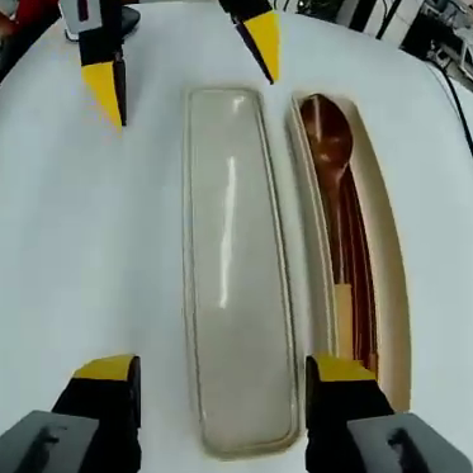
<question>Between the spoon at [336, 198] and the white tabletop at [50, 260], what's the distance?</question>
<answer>6.9 inches</answer>
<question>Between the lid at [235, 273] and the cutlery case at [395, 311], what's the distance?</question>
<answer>3.7 inches</answer>
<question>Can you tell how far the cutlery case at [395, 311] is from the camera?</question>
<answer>4.8 inches</answer>
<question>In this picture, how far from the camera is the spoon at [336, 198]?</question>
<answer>5.8 inches</answer>
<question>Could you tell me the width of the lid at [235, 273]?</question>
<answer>2.1 inches</answer>
